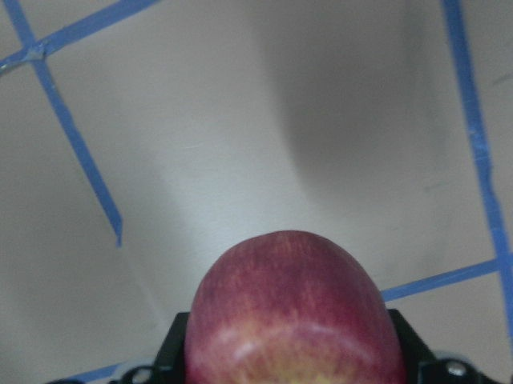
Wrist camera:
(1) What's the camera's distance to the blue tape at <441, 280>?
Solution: Close to 25.9 cm.
